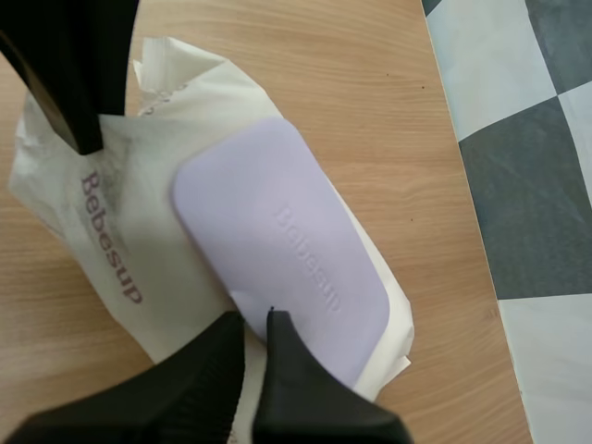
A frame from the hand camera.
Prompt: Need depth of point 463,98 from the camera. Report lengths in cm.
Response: 34.0 cm

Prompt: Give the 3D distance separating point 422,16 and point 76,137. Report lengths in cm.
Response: 38.1 cm

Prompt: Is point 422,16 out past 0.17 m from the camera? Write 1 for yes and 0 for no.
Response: 1

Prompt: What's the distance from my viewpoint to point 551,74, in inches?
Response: 10.9 in

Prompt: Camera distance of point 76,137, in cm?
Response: 10.3 cm

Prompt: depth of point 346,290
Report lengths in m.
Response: 0.137 m

